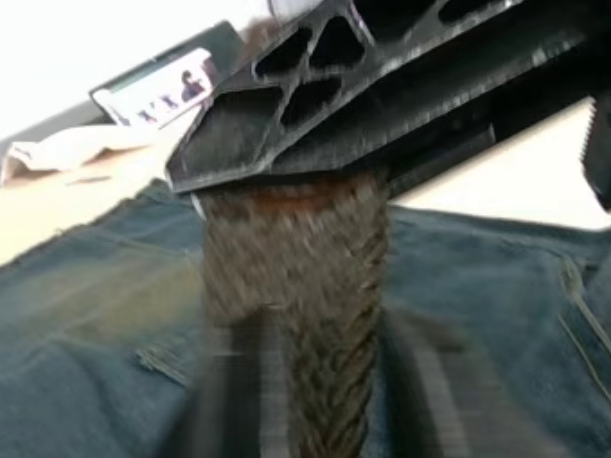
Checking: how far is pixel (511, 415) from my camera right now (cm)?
It's roughly 7.1 centimeters from the lens.
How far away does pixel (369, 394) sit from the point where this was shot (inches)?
Its depth is about 4.0 inches.
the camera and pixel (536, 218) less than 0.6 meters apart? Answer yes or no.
yes
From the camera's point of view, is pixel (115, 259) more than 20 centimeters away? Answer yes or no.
yes
